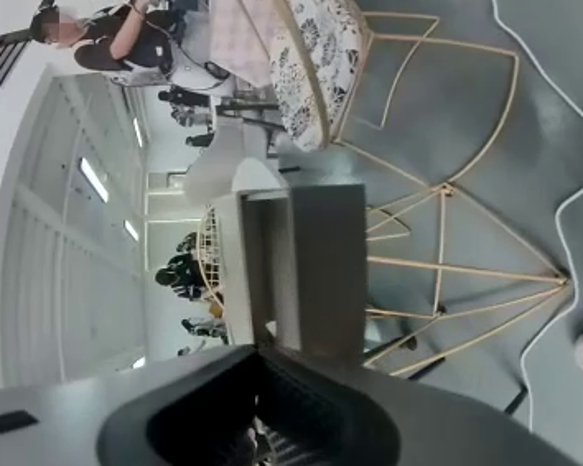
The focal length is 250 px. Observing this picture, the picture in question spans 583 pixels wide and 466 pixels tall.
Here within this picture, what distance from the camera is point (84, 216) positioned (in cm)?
321.1

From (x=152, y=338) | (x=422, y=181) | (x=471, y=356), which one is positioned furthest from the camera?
(x=152, y=338)

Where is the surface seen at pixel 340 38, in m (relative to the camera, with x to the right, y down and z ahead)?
(0.093, -0.339, 0.370)

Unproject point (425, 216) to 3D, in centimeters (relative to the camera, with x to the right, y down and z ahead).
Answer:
(46.5, -5.5, 81.8)

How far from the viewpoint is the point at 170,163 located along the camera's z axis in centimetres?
564.7

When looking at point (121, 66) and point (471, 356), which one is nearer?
point (471, 356)

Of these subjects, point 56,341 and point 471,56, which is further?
point 56,341

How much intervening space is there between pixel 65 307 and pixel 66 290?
0.745 ft

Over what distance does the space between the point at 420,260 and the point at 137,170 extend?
6.234 m

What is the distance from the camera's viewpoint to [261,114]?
1128 mm

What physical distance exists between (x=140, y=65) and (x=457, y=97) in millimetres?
1410

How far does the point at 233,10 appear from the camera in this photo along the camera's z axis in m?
0.689

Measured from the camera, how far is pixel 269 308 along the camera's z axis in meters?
0.203

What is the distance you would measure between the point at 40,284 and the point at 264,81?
309.1cm

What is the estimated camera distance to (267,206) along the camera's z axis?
0.195 meters

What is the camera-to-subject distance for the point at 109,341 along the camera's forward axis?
360.7cm

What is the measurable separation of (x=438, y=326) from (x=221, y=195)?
102.0 centimetres

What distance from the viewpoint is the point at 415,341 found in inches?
33.65

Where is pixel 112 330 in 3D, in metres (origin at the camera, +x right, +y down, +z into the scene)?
(-3.337, 1.887, 3.848)

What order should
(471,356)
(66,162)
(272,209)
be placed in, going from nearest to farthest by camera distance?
(272,209) → (471,356) → (66,162)

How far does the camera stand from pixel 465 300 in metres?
0.682

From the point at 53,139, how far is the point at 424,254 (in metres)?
3.987

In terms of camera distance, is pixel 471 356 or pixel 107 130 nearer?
pixel 471 356
